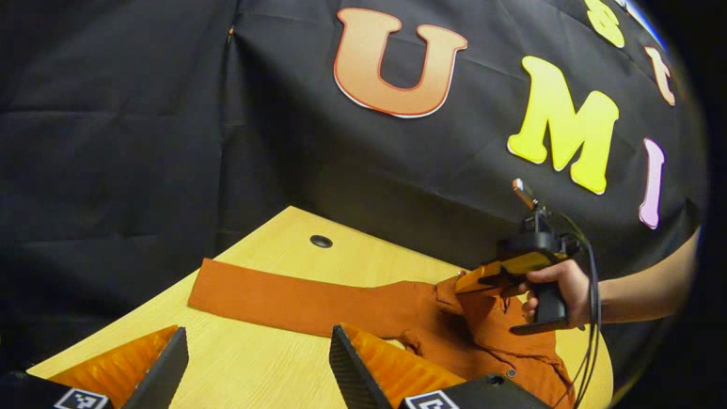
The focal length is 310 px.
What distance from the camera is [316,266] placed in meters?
0.60

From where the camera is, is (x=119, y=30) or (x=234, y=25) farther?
(x=234, y=25)

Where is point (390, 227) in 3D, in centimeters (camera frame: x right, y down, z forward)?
(7.6, 6.8, 81.4)

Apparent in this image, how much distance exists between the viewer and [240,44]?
677 mm

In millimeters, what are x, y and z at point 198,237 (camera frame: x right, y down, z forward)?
(-471, 111, 770)

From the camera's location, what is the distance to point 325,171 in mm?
779

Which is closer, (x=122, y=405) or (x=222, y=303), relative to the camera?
(x=122, y=405)

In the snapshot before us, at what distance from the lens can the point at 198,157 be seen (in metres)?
0.69

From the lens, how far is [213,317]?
1.154 feet

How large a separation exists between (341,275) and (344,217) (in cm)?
26.9

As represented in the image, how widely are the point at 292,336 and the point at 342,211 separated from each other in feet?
1.60

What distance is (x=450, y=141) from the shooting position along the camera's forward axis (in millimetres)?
690

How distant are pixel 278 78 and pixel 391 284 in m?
0.62

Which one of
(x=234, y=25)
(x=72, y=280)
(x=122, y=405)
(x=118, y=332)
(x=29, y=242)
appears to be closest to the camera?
(x=122, y=405)

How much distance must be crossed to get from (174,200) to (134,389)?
74.2 cm

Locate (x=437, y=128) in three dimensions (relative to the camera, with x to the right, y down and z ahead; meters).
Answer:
(0.186, -0.199, 0.686)

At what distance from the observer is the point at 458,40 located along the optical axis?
2.051 ft

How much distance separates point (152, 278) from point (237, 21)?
900mm

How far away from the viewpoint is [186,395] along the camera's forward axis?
21.6 cm

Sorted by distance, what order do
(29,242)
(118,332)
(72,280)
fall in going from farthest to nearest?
(72,280) > (29,242) > (118,332)

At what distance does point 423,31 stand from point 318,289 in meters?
0.71

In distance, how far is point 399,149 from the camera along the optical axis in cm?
71.5

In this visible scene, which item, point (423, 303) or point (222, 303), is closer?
point (222, 303)
